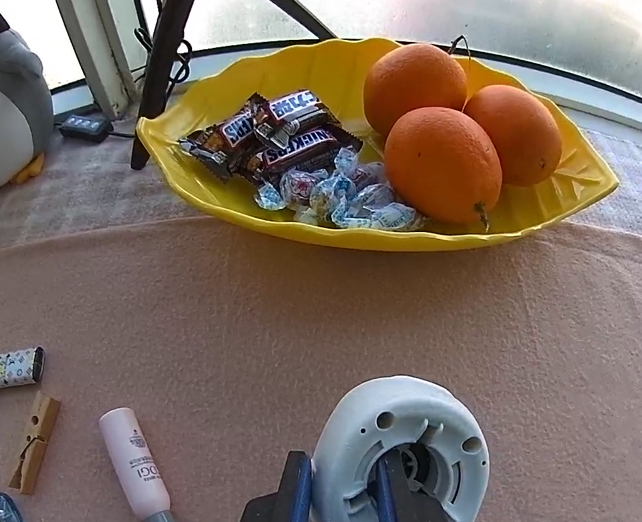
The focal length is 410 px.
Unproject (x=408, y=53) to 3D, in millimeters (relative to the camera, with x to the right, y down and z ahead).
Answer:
(55, -145, 251)

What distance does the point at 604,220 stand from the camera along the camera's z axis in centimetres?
26.8

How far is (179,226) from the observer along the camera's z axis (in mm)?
259

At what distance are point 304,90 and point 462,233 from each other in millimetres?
157

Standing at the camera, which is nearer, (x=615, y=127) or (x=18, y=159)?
(x=18, y=159)

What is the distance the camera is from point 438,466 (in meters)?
0.11

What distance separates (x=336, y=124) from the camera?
11.79 inches

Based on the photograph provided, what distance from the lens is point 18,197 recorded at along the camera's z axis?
30.4 centimetres

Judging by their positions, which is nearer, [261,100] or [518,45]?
[261,100]

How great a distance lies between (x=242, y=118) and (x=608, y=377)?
0.929 feet

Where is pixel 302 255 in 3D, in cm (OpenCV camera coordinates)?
(-1.1, -0.3, 24.2)

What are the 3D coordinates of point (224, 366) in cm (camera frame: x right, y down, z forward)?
(-5.0, 5.3, 20.3)

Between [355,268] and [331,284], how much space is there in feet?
0.06

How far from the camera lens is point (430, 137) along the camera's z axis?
0.21 meters

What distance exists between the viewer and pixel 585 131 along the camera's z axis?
0.34 metres

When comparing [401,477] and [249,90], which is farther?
[249,90]

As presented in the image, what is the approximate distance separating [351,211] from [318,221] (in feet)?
0.06

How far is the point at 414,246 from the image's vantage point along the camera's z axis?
193 mm

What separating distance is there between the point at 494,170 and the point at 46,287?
29.0cm

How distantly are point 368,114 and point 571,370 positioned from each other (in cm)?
21.5

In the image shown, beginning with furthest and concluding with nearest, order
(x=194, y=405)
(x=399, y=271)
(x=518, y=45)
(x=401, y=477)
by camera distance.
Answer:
1. (x=518, y=45)
2. (x=399, y=271)
3. (x=194, y=405)
4. (x=401, y=477)

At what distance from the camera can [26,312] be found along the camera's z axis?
22.9cm

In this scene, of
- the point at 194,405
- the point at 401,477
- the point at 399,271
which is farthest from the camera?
the point at 399,271
